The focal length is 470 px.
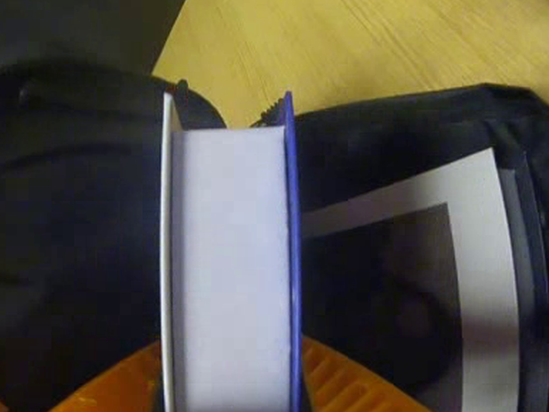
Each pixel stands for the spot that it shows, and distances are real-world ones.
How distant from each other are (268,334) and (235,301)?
1.3 centimetres

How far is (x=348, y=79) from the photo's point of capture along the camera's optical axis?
12.73 inches

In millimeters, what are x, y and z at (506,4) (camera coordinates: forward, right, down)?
(208, 134, -120)

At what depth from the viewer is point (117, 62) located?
64.5 centimetres

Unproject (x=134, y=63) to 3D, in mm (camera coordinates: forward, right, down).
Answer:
(665, -218, -254)

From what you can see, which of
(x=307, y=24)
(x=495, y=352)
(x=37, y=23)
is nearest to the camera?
(x=495, y=352)

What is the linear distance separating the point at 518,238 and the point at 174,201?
15.0cm

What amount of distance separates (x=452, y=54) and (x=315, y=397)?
0.744 ft

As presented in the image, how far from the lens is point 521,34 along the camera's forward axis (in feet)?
0.67

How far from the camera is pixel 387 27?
287 millimetres

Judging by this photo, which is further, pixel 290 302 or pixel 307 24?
pixel 307 24

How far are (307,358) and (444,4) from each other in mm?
242

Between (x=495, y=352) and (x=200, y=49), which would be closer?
(x=495, y=352)

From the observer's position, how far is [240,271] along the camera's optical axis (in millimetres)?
115

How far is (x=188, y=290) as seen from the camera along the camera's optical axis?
0.11 meters

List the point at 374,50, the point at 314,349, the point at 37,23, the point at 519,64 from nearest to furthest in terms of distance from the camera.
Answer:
the point at 314,349 → the point at 519,64 → the point at 374,50 → the point at 37,23

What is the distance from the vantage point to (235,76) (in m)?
0.47

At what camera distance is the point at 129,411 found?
99 mm

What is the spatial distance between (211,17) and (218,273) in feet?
1.65

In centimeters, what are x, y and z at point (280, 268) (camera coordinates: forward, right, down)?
(11.6, 0.2, 1.8)

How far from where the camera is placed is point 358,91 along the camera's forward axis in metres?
0.32

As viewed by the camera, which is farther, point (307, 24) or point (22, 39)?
point (22, 39)
